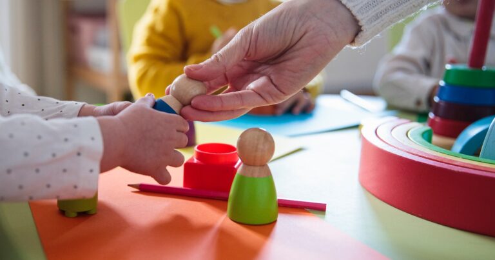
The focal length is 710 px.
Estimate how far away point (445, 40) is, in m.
1.059
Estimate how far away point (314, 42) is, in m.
0.616
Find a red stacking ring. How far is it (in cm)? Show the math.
Position in the image: (446, 126)
Edge pixels: (428, 122), (463, 129)
Size in pixels = √((463 − 428)² + (129 − 122)²) = 36 px
Actual size ≈ 3.5 cm
Depth = focal length × actual size ÷ size in pixels = 710 × 3.5 ÷ 36 = 69.0 cm
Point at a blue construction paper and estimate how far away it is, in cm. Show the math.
Position in the image: (306, 123)
Edge pixels: (216, 123), (376, 114)
Size in pixels = √((376 − 216)² + (123 − 114)²) = 160 px
Actual size ≈ 19.6 cm
Depth = focal length × actual size ÷ size in pixels = 710 × 19.6 ÷ 160 = 87.0 cm
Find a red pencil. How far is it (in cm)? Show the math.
Position in the image: (220, 195)
Edge pixels: (127, 185), (325, 206)
Size in pixels = √((325 − 127)² + (206 − 185)²) = 199 px
Actual size ≈ 15.7 cm
Depth = focal length × actual size ÷ size in pixels = 710 × 15.7 ÷ 199 = 56.0 cm
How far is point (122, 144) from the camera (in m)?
0.499
